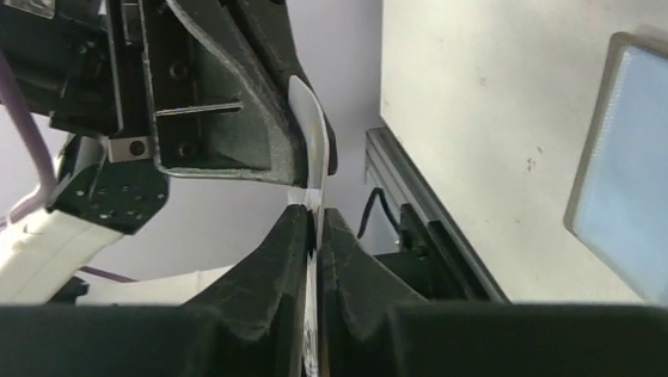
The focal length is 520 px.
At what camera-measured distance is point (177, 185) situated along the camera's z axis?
76.0 centimetres

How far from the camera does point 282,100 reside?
14.9 cm

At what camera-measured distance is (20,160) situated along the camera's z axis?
0.677 m

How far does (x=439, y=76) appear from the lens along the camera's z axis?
0.469 meters

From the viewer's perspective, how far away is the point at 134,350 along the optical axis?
0.105ft

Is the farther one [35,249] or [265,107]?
[35,249]

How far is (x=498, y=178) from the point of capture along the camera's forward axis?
0.376 meters

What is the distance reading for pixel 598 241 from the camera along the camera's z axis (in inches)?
9.78

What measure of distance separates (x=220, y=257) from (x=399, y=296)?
2.547ft

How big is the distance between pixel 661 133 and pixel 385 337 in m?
0.216

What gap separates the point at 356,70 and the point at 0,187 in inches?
20.14

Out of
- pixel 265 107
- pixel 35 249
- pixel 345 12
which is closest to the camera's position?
pixel 265 107

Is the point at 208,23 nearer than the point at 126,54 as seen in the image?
Yes

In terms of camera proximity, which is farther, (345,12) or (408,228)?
(345,12)

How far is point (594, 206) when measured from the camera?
248 millimetres

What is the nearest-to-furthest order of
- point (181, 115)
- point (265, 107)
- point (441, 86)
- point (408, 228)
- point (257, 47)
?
1. point (265, 107)
2. point (257, 47)
3. point (181, 115)
4. point (441, 86)
5. point (408, 228)

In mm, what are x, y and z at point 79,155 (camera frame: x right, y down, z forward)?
(-156, -20, 312)

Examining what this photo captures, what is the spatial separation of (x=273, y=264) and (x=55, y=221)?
29.3cm

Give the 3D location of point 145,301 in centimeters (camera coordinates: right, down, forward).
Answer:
(-17.4, 10.3, 47.9)

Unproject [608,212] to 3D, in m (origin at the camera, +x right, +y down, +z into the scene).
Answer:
(0.125, 0.011, 0.239)

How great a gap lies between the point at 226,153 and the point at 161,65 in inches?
1.73

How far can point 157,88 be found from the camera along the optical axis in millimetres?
186

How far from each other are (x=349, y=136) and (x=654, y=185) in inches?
22.37
